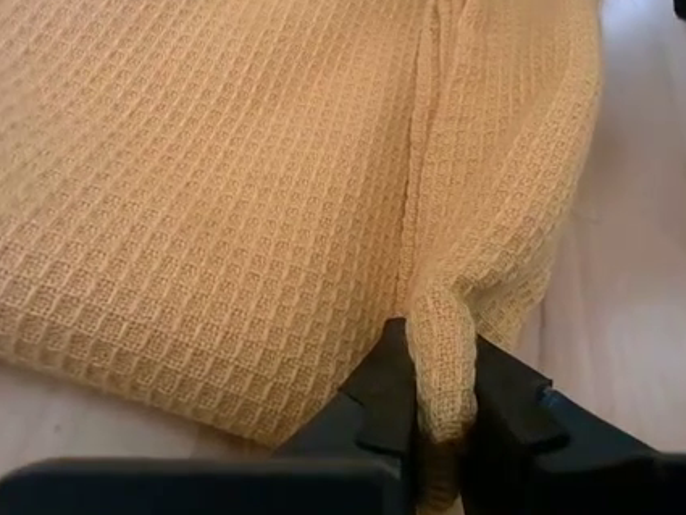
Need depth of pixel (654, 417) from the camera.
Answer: 11.5 centimeters
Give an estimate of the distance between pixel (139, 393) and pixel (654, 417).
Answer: 11.0 centimeters
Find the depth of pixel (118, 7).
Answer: 12.4 centimeters
